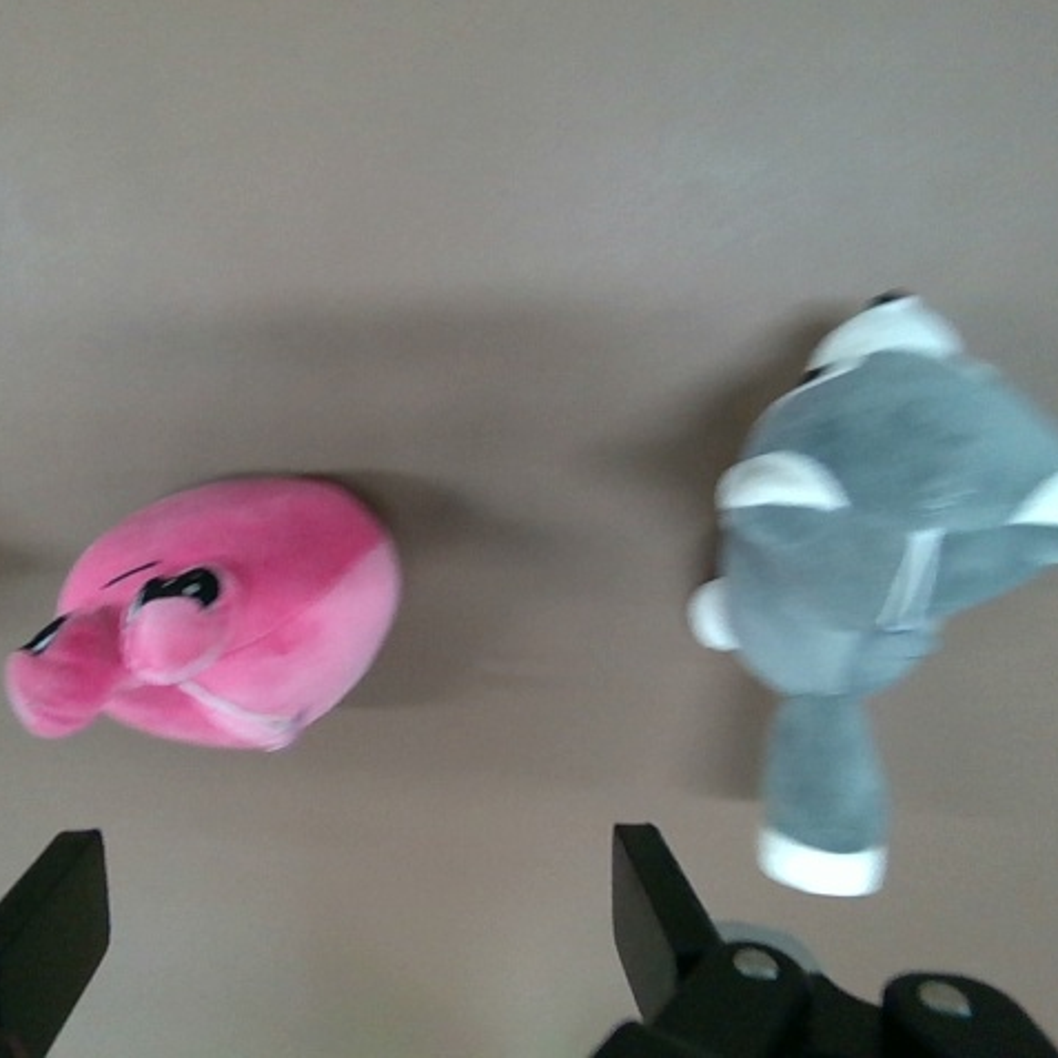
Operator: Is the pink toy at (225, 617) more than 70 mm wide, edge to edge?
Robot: yep
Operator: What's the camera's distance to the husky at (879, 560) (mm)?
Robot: 324 mm or so.
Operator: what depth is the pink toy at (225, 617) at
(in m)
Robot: The camera is 0.373 m from the pink toy at (225, 617).
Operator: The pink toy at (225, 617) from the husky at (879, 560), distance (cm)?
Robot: It's about 26.5 cm.
